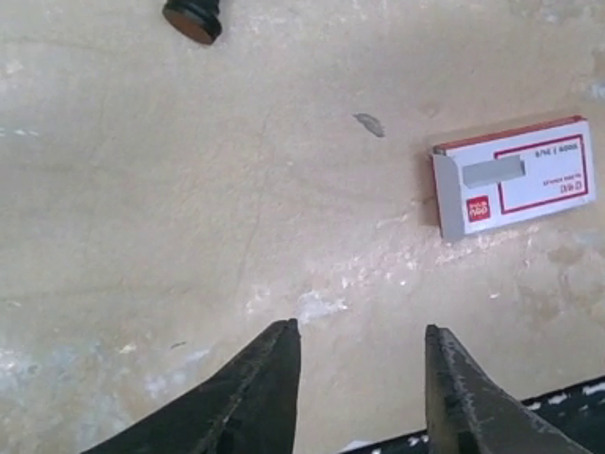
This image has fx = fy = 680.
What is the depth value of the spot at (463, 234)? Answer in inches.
I'd say 10.8 in.
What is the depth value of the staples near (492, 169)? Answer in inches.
I'd say 10.7 in.
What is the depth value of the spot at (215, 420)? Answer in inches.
I'd say 3.7 in.
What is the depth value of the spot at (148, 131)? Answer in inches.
I'd say 10.3 in.
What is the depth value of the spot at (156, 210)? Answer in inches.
I'd say 10.5 in.
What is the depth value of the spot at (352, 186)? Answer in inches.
I'd say 11.0 in.
